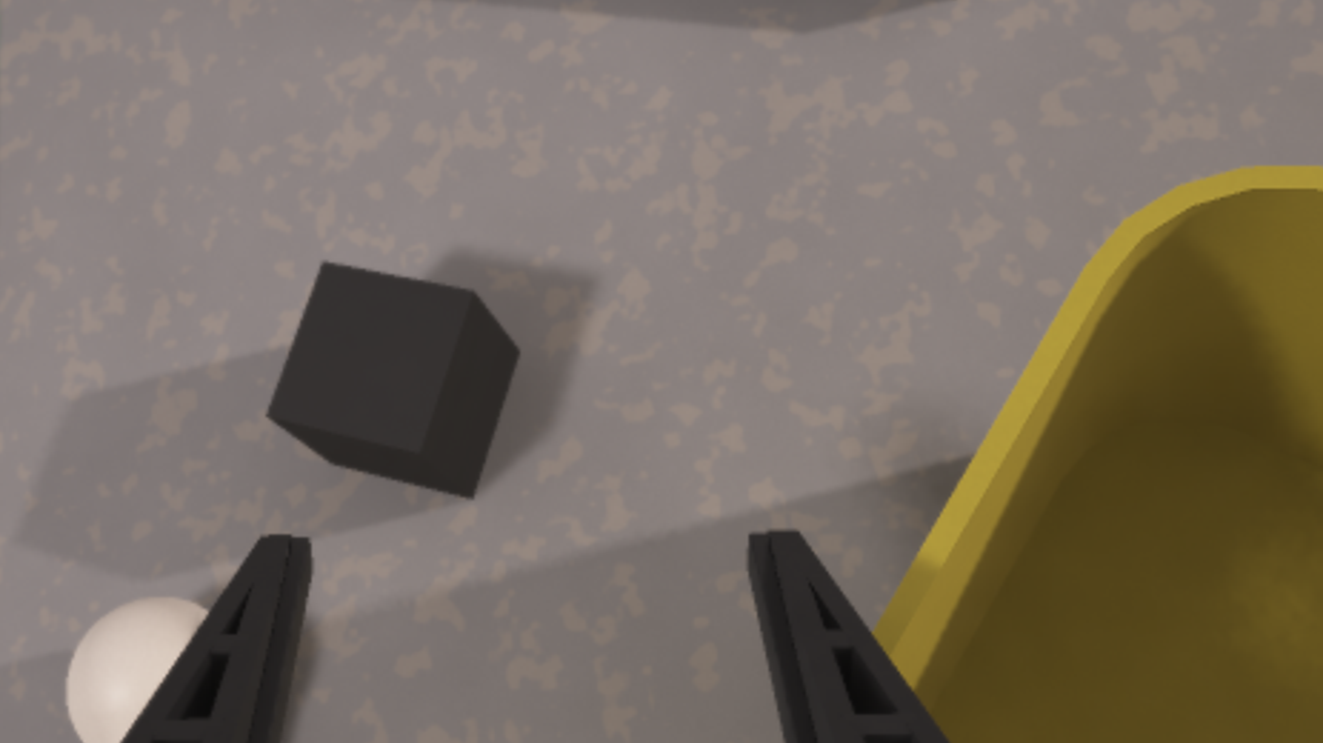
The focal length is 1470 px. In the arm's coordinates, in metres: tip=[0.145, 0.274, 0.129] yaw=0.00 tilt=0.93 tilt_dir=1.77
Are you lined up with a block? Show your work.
Block: at (395, 378)
Spot straight below the gripper: (680, 680)
Offset right in the picture ≈ -0.041 m
Offset up in the picture ≈ 0.048 m
Picture right, in the arm's axes = (cos(yaw), sin(yaw)) = (cos(0.00), sin(0.00)) = (1.000, 0.000)
Picture up, in the arm's axes = (-sin(yaw), cos(yaw)) = (0.000, 1.000)
Move = offset right * picture right + offset up * picture up = -0.041 * (1.000, 0.000) + 0.048 * (0.000, 1.000) = (-0.041, 0.048) m
New position = tip + move = (0.145, 0.274) + (-0.041, 0.048) = (0.104, 0.322) m
Distance to move = sqrt((-0.041)^2 + 0.048^2) = 0.063 m
Lined up (within 0.02 m)? 0.063 >= 0.02, so no
